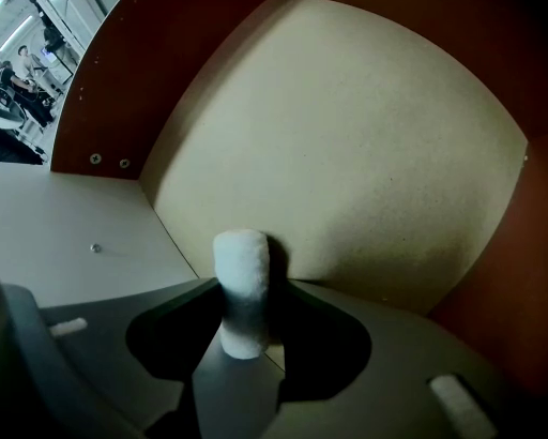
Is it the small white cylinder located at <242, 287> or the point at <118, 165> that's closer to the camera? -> Should be the small white cylinder located at <242, 287>.
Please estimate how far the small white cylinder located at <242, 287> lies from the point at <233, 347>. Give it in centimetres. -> About 5.2 centimeters apart.
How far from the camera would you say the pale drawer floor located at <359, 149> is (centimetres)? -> The pale drawer floor located at <359, 149> sits about 8.7 centimeters away.
